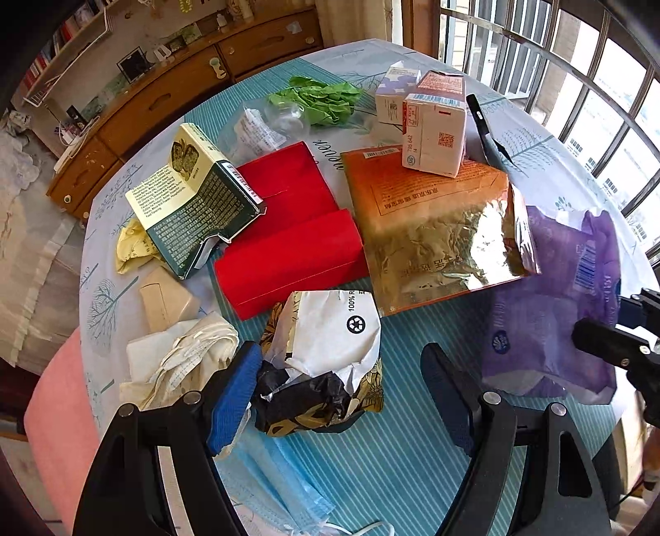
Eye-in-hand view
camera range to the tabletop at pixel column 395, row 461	129 mm.
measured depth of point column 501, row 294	133 mm.
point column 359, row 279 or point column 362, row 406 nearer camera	Point column 362, row 406.
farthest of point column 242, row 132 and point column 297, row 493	Point column 242, row 132.
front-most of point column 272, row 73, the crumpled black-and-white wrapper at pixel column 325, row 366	The crumpled black-and-white wrapper at pixel column 325, row 366.
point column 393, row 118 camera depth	209 mm.
